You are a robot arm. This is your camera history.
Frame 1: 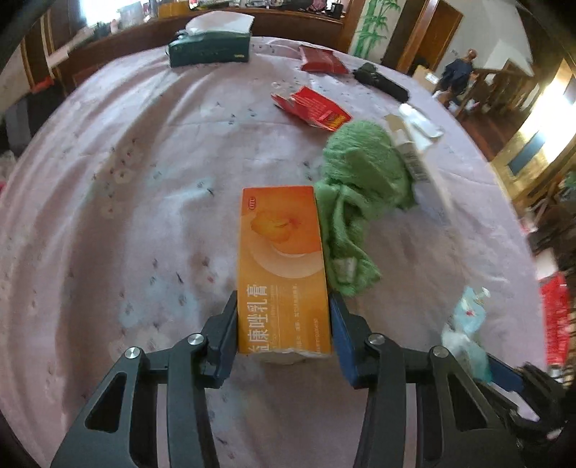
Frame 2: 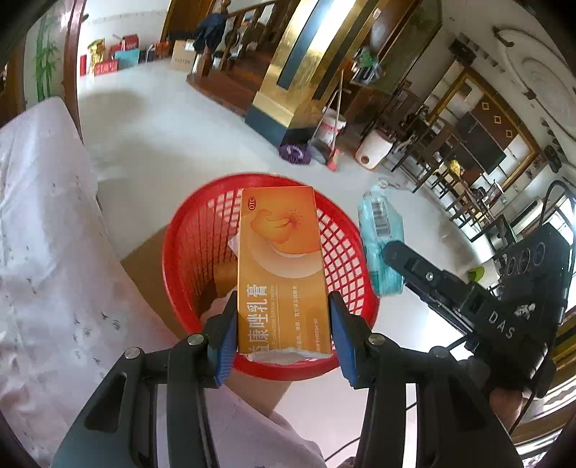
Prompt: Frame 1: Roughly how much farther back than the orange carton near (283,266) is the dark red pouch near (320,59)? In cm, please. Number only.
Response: 19.1

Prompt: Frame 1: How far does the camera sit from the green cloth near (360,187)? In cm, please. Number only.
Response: 13.6

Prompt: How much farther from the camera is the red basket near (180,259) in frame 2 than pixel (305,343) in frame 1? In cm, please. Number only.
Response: 6.6

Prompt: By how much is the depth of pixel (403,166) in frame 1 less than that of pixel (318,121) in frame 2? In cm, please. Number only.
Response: 171.9

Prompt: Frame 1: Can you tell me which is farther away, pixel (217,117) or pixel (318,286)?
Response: pixel (217,117)

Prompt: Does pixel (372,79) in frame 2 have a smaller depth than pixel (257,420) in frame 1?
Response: no

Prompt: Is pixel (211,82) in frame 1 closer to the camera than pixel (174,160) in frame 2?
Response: yes

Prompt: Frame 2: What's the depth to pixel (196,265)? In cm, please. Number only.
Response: 21.8

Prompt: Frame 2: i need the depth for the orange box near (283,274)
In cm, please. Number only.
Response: 11.2

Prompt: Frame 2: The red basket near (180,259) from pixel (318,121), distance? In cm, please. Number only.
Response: 206.8

